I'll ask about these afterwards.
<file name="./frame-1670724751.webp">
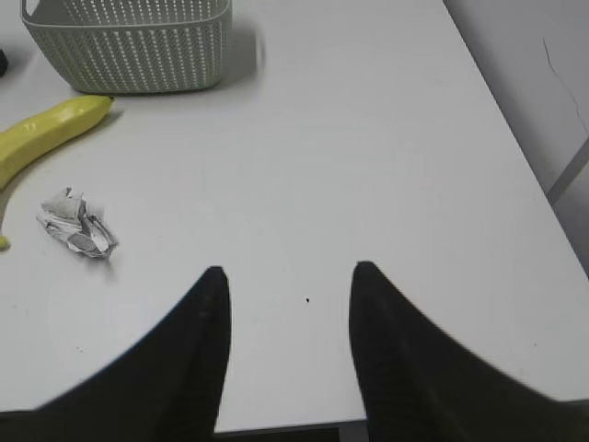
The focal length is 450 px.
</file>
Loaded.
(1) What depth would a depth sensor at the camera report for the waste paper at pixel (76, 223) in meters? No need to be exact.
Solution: 0.40 meters.
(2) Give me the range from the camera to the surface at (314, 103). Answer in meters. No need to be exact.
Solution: 0.50 meters.
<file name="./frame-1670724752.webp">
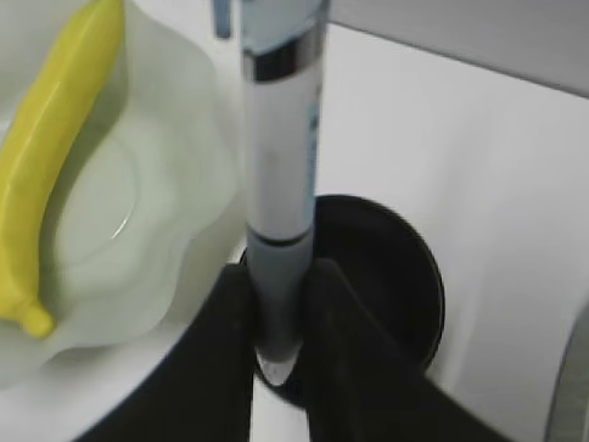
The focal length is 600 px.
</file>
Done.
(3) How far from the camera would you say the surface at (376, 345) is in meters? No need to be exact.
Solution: 0.09 meters.
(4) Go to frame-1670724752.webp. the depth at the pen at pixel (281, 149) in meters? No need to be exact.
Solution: 0.09 meters.
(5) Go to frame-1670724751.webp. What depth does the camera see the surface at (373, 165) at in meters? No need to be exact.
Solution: 0.45 meters.
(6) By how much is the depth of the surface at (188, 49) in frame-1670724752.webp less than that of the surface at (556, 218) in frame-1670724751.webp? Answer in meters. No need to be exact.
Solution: 0.08 meters.
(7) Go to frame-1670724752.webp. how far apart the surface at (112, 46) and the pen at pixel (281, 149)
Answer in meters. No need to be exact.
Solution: 0.28 meters.
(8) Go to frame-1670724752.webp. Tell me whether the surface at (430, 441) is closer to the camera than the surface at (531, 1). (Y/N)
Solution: Y.
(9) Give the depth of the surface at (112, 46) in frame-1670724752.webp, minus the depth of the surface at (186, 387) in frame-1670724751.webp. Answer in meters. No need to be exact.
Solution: 0.26 meters.
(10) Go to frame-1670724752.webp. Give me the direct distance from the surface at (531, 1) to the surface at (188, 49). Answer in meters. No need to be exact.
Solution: 0.19 meters.
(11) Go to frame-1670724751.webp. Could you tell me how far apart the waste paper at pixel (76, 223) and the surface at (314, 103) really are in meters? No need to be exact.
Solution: 0.27 meters.
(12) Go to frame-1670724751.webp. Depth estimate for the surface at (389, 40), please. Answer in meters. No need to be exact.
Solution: 0.57 meters.
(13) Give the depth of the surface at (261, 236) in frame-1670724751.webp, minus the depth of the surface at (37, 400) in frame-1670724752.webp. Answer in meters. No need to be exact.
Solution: 0.08 meters.
